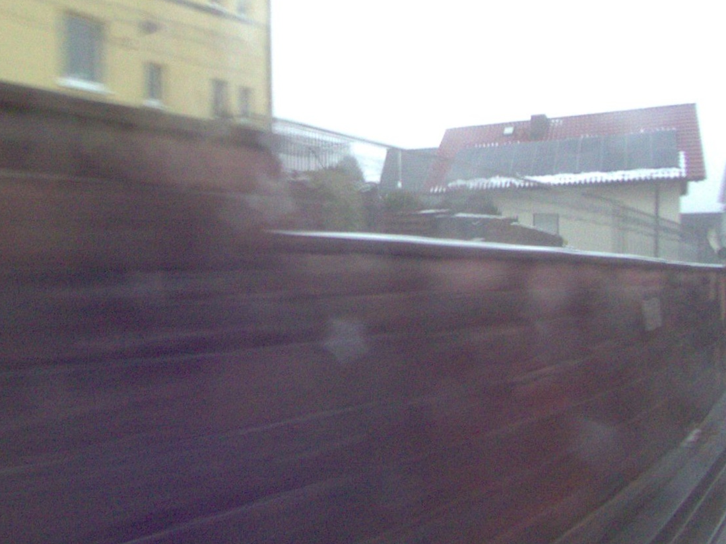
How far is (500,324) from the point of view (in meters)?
3.33

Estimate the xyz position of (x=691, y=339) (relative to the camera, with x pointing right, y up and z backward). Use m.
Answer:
(2.86, -0.57, -6.34)

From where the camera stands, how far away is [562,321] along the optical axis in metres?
3.94

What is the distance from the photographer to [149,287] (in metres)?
1.86

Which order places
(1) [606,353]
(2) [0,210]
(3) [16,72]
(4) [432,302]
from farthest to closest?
(1) [606,353] → (4) [432,302] → (3) [16,72] → (2) [0,210]

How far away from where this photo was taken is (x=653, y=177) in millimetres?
32405

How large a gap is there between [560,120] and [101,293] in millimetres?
39505

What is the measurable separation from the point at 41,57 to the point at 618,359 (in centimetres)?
403

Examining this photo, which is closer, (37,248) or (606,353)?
(37,248)

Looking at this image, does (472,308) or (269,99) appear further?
(472,308)

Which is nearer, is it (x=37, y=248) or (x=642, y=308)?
(x=37, y=248)

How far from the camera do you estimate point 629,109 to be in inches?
1479

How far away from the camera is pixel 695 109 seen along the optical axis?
36.0 meters

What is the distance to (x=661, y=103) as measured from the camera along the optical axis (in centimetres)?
3733

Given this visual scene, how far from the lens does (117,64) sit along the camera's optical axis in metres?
2.14

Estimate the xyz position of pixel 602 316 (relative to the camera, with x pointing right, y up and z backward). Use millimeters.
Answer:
(1492, -269, -4446)

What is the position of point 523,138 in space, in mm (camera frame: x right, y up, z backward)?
(8661, 7112, -38059)

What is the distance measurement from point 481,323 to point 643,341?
8.05 ft

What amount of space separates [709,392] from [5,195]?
735 centimetres

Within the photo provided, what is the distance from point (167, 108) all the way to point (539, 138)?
37079 millimetres

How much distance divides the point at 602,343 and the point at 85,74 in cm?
356

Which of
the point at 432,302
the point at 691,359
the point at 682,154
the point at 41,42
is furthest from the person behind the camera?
the point at 682,154

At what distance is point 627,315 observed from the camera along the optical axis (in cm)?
477
